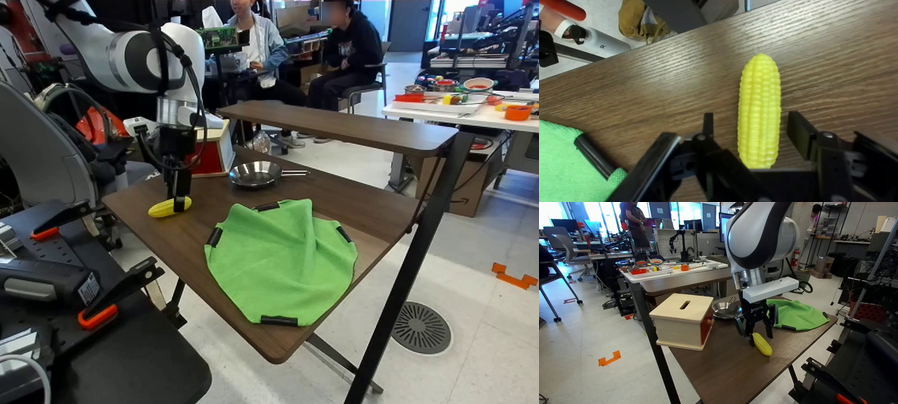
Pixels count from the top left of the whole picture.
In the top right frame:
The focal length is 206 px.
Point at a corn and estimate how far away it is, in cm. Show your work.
Pixel: (759, 109)
Edges: (737, 110), (781, 112)
Apparent size = sqrt((781 - 737)**2 + (112 - 110)**2) = 44 px
Actual size ~ 3.7 cm
Depth = focal length * actual size / apparent size = 206 * 3.7 / 44 = 17.3 cm
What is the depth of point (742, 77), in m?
0.184
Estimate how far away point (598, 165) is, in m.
0.209
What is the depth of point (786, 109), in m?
0.192
